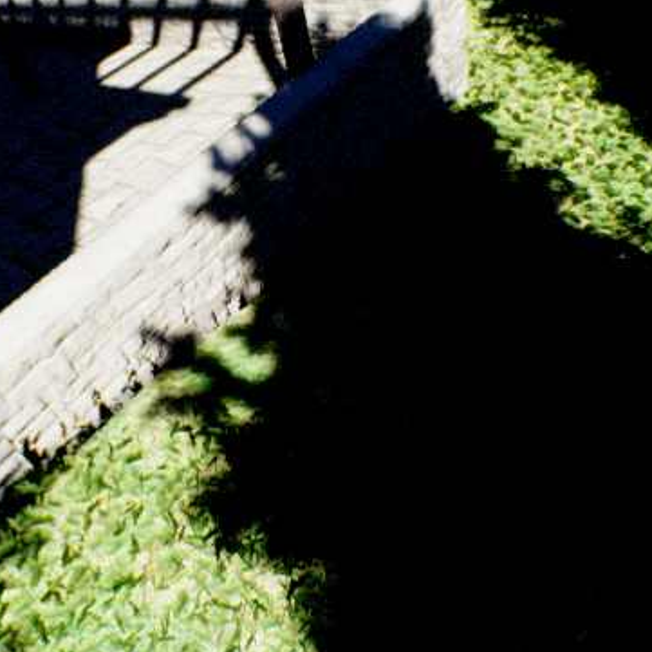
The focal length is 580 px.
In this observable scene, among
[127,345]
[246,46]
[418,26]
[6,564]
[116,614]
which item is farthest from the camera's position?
[246,46]

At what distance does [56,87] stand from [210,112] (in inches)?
119

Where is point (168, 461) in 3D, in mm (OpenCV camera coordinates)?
(-897, 738, 3283)

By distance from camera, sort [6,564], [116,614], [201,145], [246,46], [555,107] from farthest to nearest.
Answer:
[246,46] → [555,107] → [201,145] → [6,564] → [116,614]

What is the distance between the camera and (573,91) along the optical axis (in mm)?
6264

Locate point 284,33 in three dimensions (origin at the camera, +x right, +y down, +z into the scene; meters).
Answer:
(-0.31, -2.17, 4.03)

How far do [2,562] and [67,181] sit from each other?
12.2 feet

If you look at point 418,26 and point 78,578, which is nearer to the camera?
point 78,578

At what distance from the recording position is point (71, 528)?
2.86 metres

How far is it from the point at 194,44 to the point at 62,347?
565 centimetres

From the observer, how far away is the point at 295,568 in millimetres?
2974

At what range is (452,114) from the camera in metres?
6.07

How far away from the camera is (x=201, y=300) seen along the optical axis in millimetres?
3731

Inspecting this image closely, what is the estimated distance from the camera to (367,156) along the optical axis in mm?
4811

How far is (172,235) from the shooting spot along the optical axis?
131 inches

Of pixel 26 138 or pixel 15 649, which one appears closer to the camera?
pixel 15 649

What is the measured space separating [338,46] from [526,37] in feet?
12.8

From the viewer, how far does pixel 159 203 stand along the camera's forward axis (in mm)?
3267

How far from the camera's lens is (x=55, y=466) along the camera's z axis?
321cm

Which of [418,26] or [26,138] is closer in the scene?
[418,26]

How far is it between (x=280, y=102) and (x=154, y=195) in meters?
1.18

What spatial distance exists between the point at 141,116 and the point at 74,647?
525 cm

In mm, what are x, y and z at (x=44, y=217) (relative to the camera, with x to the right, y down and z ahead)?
(-2602, -1005, 4997)
